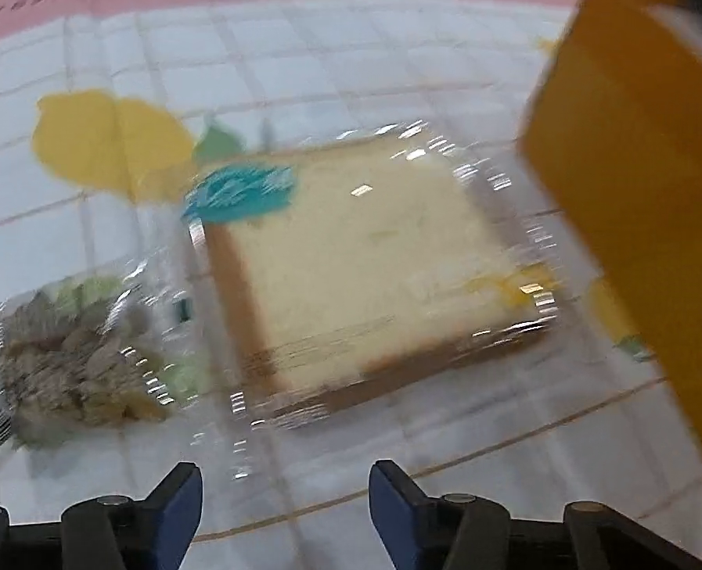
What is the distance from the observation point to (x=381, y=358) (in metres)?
0.186

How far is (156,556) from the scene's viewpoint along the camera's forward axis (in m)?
0.092

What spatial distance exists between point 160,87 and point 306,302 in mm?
167

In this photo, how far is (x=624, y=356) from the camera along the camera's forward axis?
0.780 feet

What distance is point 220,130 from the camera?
10.66 inches

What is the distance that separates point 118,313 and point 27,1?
0.301 meters

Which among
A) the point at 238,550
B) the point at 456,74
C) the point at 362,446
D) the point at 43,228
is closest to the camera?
the point at 238,550

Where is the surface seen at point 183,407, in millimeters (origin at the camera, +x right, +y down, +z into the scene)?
(-51, 37, 171)

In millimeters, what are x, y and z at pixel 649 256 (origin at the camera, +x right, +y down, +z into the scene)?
(129, -15, 229)

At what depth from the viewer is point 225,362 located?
0.182 meters

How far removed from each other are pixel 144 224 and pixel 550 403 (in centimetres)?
17.8

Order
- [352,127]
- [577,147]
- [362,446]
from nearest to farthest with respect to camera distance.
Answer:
[362,446]
[577,147]
[352,127]

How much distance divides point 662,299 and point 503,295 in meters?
0.083

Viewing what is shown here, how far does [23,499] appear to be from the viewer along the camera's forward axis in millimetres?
158

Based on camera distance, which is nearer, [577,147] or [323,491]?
[323,491]

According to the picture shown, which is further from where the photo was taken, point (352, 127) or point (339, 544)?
point (352, 127)

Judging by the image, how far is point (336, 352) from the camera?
18.4cm

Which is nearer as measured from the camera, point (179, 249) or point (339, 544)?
point (339, 544)

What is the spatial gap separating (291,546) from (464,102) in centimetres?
25.7

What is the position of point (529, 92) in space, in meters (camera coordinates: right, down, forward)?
(0.114, -0.123, 0.346)

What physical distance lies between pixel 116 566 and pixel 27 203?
0.203 metres

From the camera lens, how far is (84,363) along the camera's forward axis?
0.535ft

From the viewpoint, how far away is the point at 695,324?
8.33 inches
